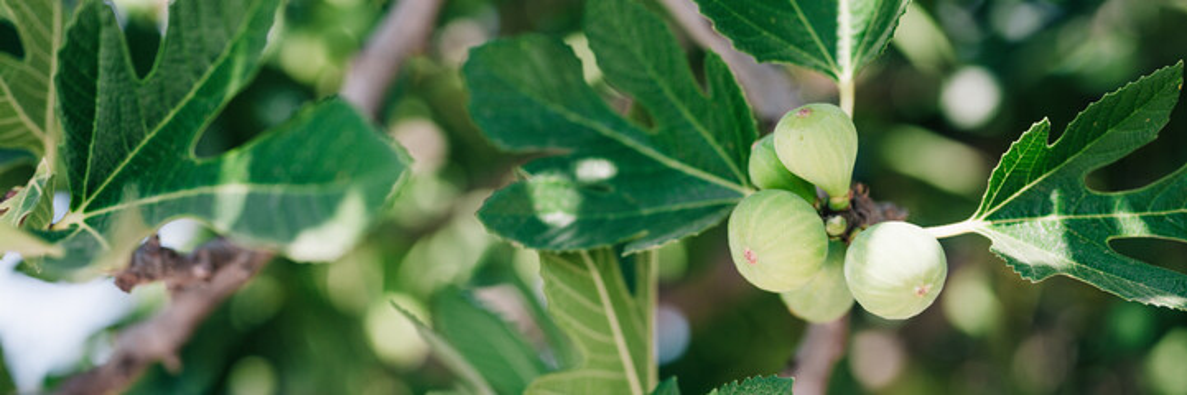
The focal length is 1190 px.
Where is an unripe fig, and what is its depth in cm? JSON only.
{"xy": [820, 148], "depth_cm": 42.5}
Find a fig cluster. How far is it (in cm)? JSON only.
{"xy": [822, 239], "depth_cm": 42.8}
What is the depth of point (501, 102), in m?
0.519
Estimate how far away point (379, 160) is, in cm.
36.1
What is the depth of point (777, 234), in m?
0.413
